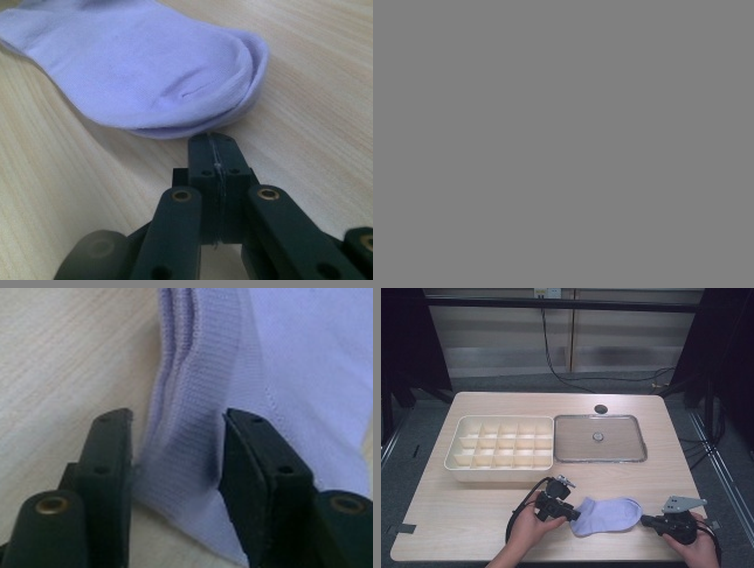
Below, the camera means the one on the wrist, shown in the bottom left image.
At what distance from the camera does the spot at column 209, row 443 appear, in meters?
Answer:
0.097 meters
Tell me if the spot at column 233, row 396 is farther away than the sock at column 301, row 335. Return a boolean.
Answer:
False
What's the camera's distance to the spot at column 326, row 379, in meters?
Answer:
0.132 meters
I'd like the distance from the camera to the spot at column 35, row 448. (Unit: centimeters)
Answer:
10.3 centimeters
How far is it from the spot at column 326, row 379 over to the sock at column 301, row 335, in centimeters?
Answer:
1.6 centimeters
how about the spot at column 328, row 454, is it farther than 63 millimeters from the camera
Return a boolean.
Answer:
True
